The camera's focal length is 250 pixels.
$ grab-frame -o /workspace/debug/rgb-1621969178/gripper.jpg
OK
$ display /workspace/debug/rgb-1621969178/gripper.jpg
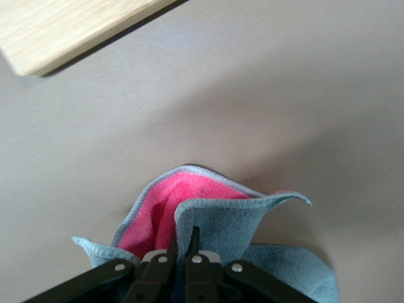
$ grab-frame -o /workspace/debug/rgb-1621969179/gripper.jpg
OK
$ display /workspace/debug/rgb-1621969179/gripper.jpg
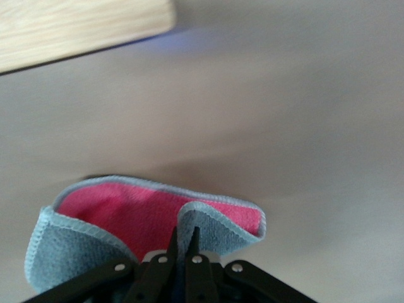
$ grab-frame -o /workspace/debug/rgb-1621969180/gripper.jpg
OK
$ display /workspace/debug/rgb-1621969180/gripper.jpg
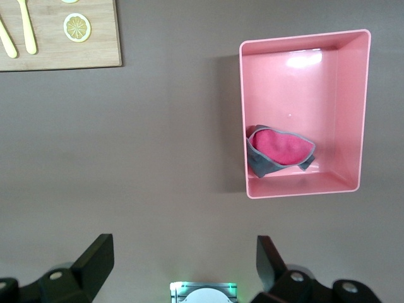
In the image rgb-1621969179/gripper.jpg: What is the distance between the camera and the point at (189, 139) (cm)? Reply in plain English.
I'd estimate 17 cm.
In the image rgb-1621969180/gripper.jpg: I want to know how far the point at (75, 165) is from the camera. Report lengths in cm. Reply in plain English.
Estimated at 63 cm.
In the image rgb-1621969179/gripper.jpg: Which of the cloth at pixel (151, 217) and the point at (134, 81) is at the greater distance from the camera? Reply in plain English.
I think the cloth at pixel (151, 217).
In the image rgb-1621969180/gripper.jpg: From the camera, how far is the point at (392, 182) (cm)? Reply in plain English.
61 cm or so.
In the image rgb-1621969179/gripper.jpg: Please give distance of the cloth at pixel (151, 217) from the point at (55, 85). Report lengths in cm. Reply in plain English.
I'd say 10 cm.
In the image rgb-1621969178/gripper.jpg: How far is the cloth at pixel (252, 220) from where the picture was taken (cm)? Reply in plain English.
Somewhere near 16 cm.
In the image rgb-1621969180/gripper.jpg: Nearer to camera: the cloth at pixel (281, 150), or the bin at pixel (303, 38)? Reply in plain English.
The closer one is the bin.
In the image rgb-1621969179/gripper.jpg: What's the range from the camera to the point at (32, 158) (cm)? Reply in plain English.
16 cm, roughly.
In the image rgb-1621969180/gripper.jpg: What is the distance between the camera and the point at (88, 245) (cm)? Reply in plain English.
69 cm, roughly.
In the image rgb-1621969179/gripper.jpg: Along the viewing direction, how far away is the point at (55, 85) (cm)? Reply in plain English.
The point at (55, 85) sits about 14 cm away.
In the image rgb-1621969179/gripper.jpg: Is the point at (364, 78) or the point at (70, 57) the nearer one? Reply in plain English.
The point at (70, 57) is nearer.
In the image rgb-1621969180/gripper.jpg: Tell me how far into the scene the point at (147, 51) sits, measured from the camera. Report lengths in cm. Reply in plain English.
It's roughly 56 cm from the lens.
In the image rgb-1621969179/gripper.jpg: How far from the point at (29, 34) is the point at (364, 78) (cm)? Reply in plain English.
Roughly 20 cm.
